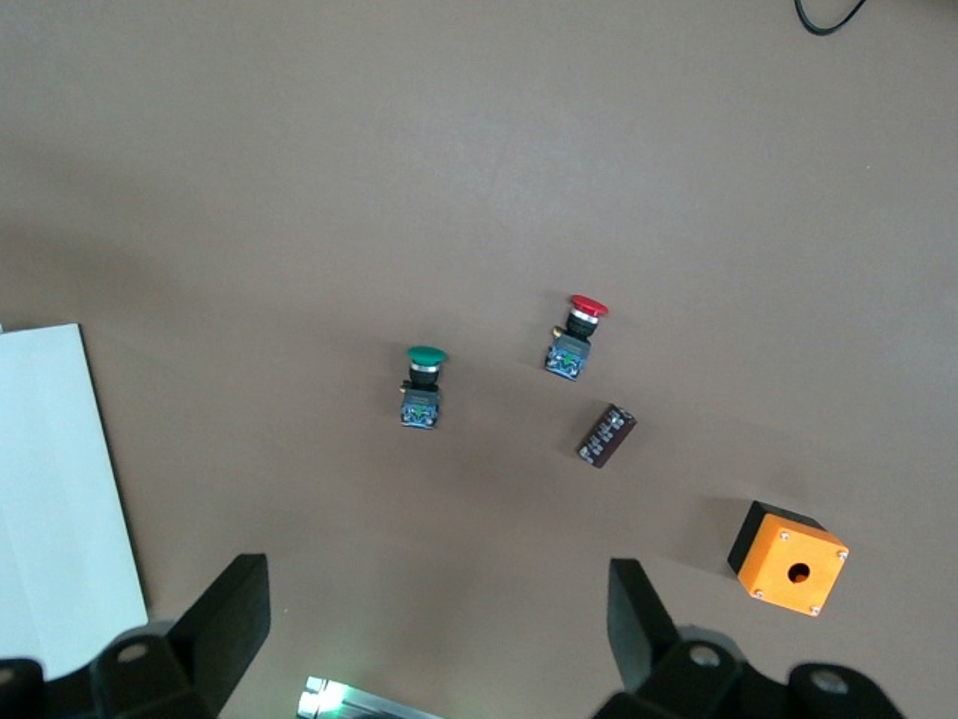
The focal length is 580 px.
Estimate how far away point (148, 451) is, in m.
0.64
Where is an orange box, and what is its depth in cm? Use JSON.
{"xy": [786, 557], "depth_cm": 55.7}
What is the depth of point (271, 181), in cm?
57.4
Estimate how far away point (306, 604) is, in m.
0.67
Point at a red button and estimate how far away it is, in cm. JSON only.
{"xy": [584, 303], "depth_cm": 55.7}
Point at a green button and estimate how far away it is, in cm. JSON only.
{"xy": [424, 355], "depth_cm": 57.2}
